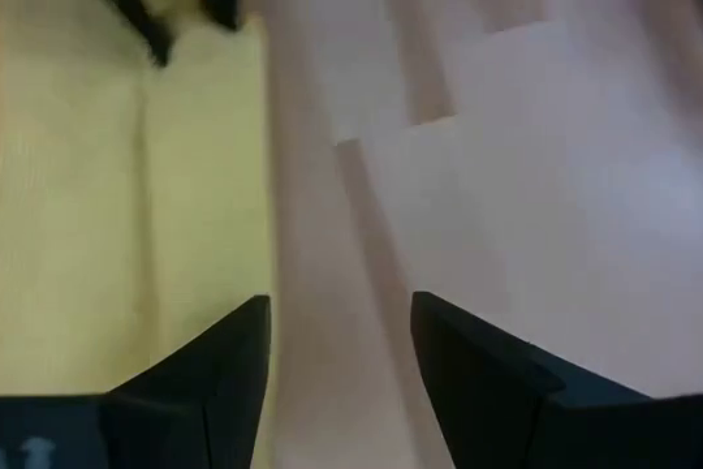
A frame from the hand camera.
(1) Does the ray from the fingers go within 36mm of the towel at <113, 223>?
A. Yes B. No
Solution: B. No
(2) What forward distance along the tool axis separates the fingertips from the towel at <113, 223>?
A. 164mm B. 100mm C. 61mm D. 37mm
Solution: D. 37mm
